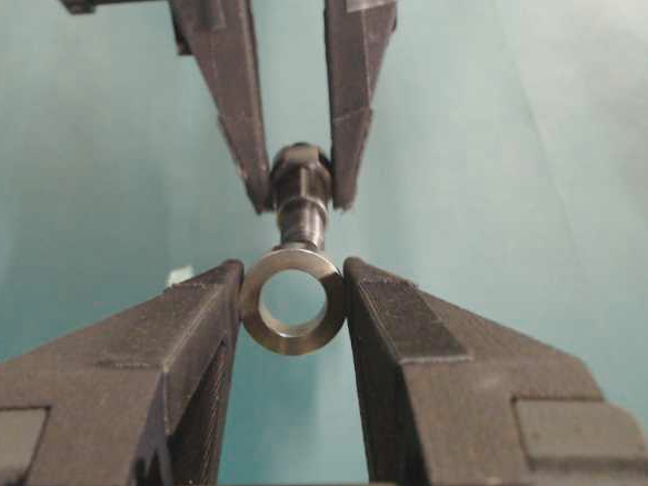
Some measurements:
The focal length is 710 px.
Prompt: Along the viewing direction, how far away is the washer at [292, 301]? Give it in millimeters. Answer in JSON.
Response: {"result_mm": 273}

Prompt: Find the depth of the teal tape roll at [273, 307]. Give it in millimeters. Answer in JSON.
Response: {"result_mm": null}

